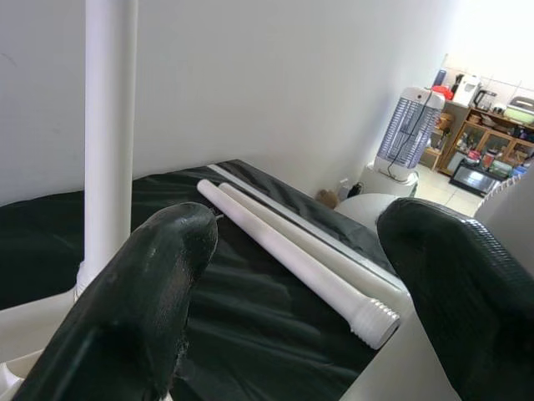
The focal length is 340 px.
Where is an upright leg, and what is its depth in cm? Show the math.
Position in the image: (109, 125)
Endpoints: (85, 149), (132, 150)
Apparent size = sqrt((132 - 85)^2 + (150 - 149)^2) = 47 px
Actual size: about 3.6 cm
Depth = focal length * actual size / apparent size = 340 * 3.6 / 47 = 26.0 cm
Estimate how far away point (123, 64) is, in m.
0.247
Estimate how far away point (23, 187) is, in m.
0.446
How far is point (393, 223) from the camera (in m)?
0.090
